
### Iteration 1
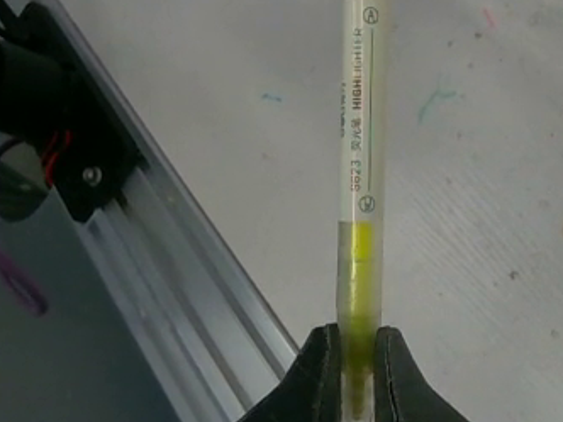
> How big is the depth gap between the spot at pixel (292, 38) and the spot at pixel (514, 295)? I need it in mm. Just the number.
104

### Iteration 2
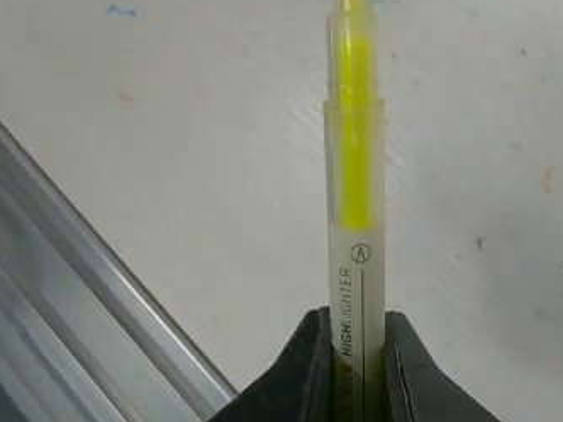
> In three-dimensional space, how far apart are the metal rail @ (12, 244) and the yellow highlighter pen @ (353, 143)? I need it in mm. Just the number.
238
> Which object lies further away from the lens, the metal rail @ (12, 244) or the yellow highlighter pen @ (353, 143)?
metal rail

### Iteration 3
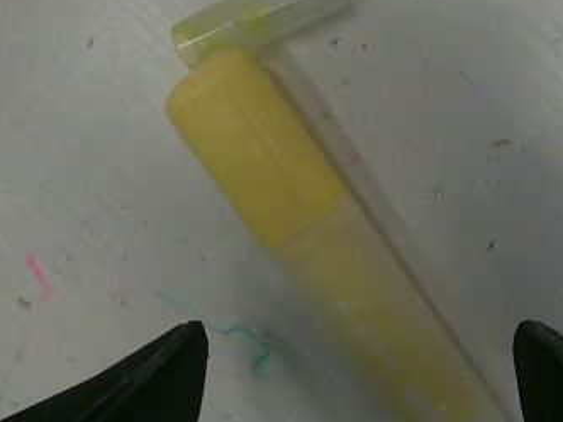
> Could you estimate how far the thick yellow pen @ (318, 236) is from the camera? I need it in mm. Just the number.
147
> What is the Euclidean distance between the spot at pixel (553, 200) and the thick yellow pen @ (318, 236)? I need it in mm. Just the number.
54

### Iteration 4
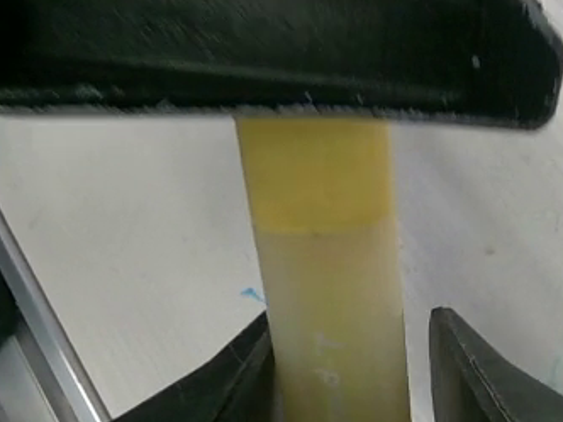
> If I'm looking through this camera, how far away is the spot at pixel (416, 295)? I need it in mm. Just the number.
235
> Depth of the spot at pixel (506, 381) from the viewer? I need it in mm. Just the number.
91
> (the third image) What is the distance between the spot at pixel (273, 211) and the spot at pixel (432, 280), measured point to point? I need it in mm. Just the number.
43
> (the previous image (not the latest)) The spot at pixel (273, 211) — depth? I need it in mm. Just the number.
148
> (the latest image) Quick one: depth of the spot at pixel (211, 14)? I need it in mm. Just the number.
82
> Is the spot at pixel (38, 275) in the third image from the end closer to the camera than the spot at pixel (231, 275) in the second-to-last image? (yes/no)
no
